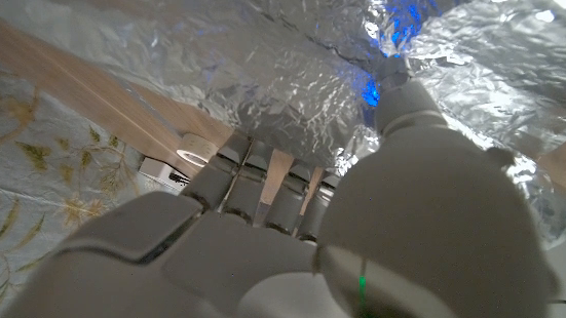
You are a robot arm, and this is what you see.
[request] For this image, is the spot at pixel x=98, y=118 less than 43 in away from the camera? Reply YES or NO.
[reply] YES.
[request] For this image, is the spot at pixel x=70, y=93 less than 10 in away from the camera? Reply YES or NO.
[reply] NO.
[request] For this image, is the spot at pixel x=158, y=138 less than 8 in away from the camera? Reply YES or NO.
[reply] NO.
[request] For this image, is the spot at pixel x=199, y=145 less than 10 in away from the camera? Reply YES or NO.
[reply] NO.
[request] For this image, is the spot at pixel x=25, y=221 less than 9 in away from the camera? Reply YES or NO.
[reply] NO.
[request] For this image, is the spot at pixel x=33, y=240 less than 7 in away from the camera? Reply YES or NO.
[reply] NO.
